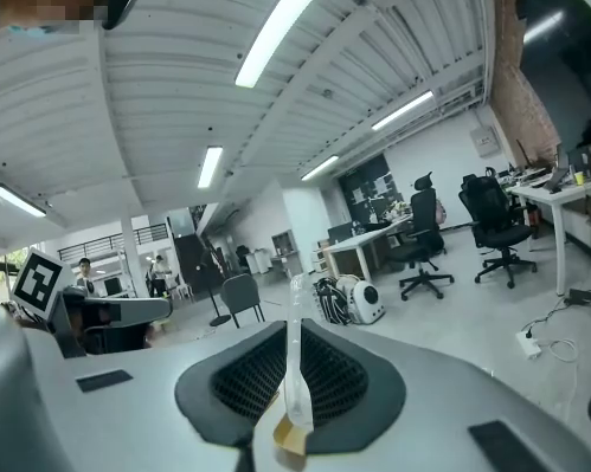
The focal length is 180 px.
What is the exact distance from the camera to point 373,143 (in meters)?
3.90

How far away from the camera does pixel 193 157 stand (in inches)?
106.08

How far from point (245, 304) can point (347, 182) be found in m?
4.70

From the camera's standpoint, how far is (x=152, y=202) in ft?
11.62

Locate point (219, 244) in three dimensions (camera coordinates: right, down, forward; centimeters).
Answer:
(-245.8, 27.3, 557.5)

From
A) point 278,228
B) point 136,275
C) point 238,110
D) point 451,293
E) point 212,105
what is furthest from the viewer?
point 278,228

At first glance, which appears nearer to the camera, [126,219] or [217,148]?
[217,148]

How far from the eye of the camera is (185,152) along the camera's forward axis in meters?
2.45

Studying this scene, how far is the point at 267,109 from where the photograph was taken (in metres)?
2.22

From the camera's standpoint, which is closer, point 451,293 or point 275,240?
point 451,293

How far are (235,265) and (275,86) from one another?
4.83 meters

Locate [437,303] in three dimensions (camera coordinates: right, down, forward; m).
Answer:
(1.376, 0.657, 1.424)

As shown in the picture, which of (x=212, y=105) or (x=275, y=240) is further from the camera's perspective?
(x=275, y=240)

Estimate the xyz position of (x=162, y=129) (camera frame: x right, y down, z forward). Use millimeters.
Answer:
(-1717, -1379, 1807)

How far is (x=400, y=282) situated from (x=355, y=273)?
78.9cm

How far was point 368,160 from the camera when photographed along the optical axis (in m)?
4.73

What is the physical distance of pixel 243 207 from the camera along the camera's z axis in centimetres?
572.8

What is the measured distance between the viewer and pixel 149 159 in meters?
2.19

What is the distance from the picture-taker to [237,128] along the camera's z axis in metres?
2.42

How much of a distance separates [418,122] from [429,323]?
14.373 ft

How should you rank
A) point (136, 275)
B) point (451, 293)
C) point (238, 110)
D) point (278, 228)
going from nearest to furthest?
point (451, 293)
point (238, 110)
point (136, 275)
point (278, 228)

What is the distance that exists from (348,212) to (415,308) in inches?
166.41

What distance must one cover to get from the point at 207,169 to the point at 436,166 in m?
4.97
